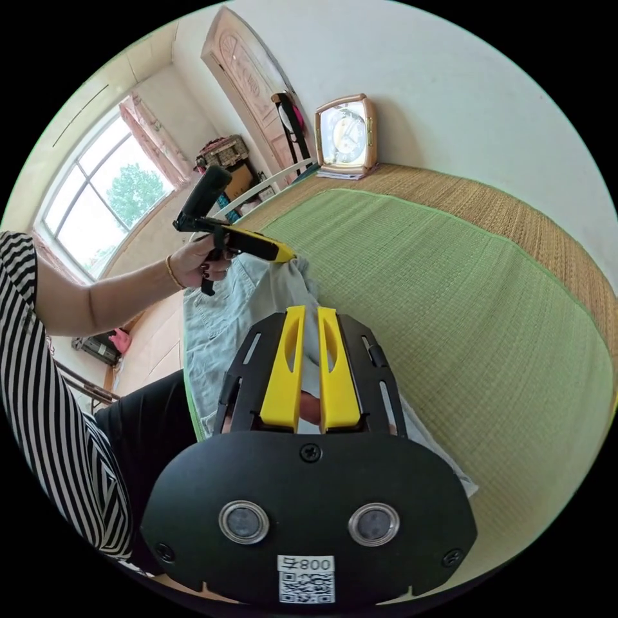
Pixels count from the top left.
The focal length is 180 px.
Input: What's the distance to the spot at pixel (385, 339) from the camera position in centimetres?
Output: Its depth is about 31.0 cm.
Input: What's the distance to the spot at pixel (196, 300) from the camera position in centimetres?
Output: Its depth is about 55.7 cm.
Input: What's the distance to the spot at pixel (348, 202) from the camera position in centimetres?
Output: Its depth is about 62.5 cm.
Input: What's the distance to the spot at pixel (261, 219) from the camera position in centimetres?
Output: Its depth is about 85.0 cm.
